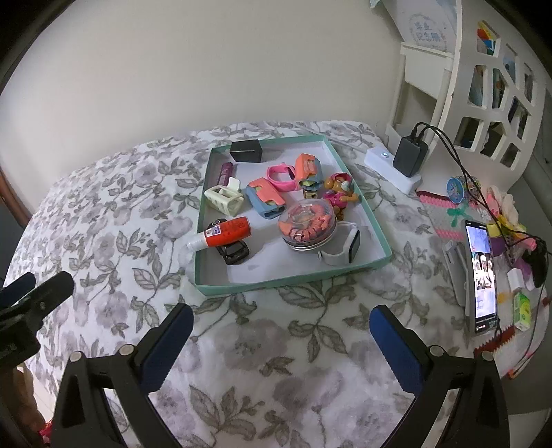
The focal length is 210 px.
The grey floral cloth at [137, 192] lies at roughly 36 centimeters from the camera.
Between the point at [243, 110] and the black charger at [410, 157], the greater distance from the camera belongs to the point at [243, 110].
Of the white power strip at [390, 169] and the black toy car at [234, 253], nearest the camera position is the black toy car.
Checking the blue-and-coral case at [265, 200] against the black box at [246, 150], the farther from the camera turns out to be the black box.
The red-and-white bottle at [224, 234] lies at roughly 22 centimeters from the camera.
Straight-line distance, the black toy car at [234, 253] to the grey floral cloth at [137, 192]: 29 centimeters.
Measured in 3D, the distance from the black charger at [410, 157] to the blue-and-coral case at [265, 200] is 25 centimeters.
